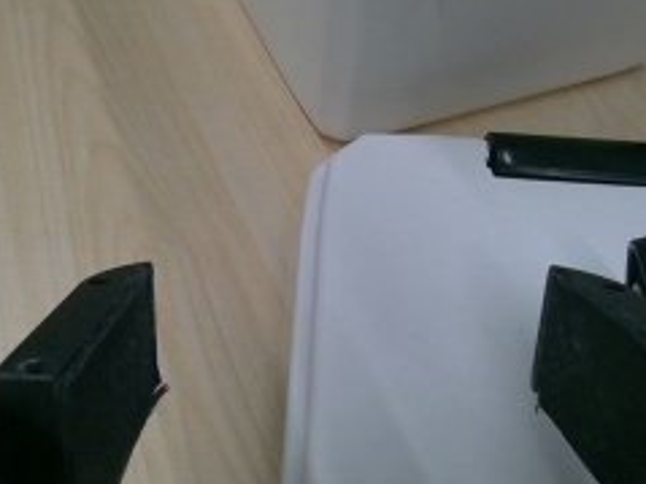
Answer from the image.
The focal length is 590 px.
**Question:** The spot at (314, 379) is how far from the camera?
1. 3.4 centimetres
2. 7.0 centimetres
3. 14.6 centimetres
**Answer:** 3

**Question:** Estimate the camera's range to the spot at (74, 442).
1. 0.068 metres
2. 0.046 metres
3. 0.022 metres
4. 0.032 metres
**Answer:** 1

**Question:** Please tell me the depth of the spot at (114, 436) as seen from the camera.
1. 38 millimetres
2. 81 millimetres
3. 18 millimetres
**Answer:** 2

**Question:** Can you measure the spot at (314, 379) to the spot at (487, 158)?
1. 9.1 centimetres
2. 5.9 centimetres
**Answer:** 1

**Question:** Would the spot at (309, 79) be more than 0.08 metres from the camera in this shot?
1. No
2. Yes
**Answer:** 2

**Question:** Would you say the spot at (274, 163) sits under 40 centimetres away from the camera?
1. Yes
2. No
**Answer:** 1

